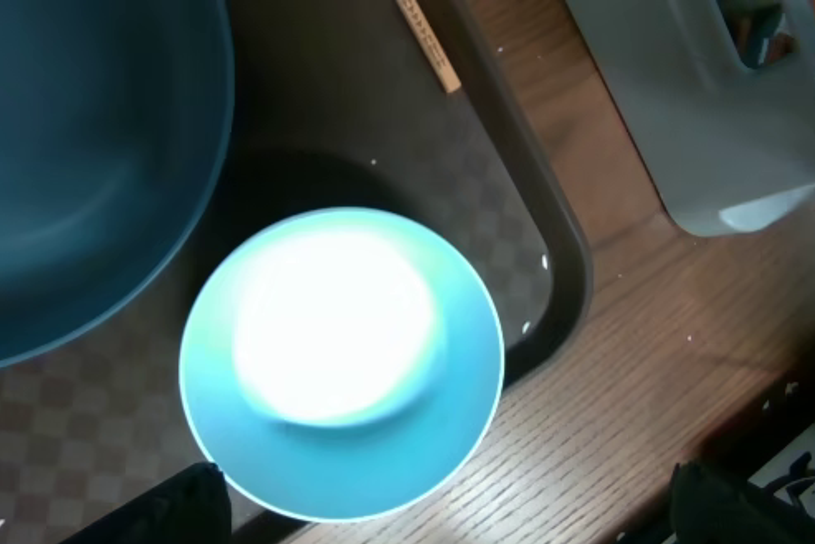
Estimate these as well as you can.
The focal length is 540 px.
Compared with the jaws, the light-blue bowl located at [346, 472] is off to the left.
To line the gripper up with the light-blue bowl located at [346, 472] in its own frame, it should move 1.7 inches to the left and 3.7 inches down.
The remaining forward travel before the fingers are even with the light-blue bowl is 4.0 inches.
